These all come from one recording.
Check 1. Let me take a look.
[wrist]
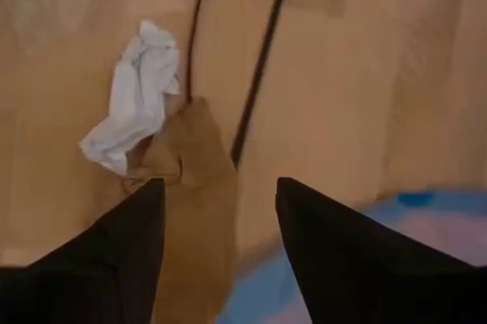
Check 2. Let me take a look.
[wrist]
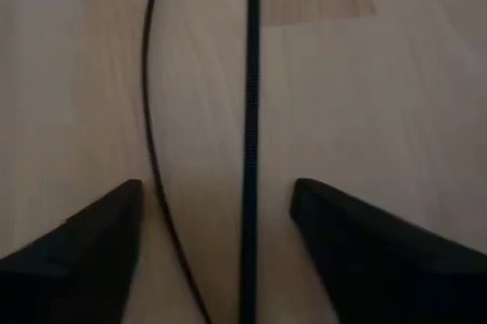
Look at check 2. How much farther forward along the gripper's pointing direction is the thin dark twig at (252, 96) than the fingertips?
0.7 centimeters
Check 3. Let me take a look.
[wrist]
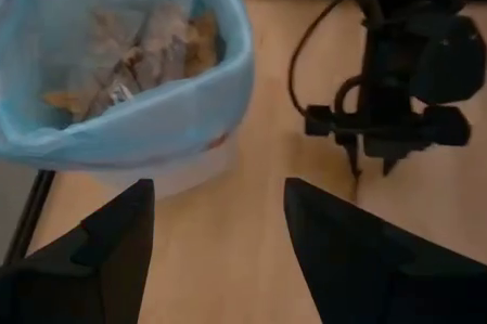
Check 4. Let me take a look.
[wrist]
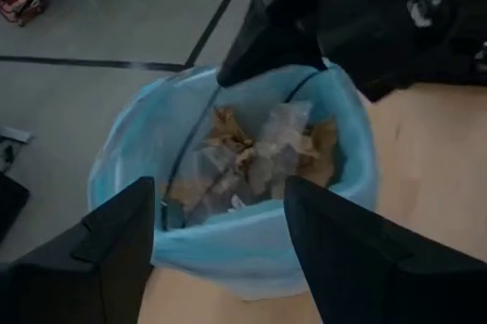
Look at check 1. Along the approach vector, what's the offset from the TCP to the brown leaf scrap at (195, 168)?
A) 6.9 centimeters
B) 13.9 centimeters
A
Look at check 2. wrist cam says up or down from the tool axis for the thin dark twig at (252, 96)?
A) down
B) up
B
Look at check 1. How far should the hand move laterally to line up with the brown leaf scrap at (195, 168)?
0.9 centimeters left
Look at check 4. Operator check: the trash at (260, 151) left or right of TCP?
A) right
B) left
A
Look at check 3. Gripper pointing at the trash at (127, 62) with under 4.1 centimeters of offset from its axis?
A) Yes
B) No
B
